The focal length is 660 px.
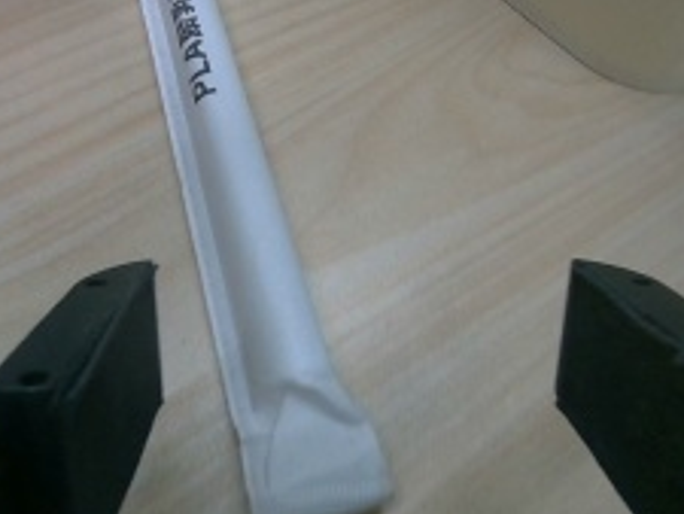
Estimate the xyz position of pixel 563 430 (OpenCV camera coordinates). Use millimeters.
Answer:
(43, 34, 130)

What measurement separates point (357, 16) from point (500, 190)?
0.065 metres

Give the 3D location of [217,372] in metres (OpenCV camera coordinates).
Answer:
(-0.024, 0.022, 0.125)

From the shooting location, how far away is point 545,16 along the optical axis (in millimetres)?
186

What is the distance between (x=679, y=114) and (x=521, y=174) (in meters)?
0.054

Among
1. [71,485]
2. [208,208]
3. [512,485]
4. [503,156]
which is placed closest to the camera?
[71,485]

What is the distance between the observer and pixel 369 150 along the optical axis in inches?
6.23

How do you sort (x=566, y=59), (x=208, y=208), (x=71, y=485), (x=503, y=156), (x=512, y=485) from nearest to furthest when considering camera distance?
(x=71, y=485) → (x=512, y=485) → (x=208, y=208) → (x=503, y=156) → (x=566, y=59)

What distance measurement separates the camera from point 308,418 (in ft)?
0.380

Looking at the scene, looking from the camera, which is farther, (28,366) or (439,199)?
(439,199)

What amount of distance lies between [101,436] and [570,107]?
5.74 inches

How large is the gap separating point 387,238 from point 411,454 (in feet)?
0.155

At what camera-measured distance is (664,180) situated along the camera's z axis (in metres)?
0.167

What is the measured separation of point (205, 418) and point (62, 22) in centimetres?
11.0

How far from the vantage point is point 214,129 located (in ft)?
0.494

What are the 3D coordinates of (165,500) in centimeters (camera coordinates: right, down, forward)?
(-3.1, 4.2, 11.2)

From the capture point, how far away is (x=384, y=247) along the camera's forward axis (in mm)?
145

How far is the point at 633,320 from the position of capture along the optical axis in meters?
0.082

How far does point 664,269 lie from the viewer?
15.4 cm

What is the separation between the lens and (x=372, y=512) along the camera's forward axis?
11.7cm

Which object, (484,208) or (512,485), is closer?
(512,485)

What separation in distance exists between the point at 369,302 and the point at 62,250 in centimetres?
6.4

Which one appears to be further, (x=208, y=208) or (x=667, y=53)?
(x=667, y=53)
